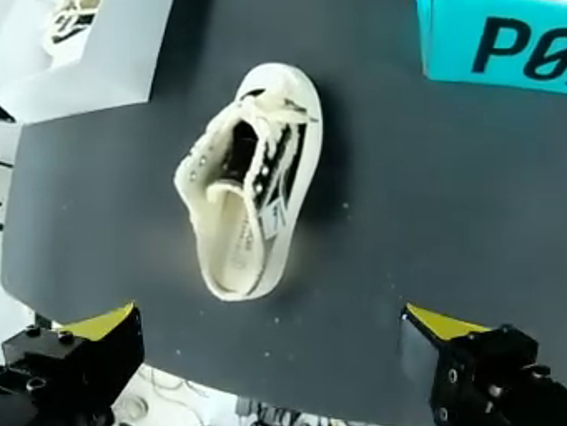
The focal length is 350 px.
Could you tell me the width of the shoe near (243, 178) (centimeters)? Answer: 12.9 centimetres
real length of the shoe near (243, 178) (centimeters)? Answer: 24.6 centimetres
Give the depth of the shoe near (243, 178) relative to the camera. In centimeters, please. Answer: 32.7 centimetres
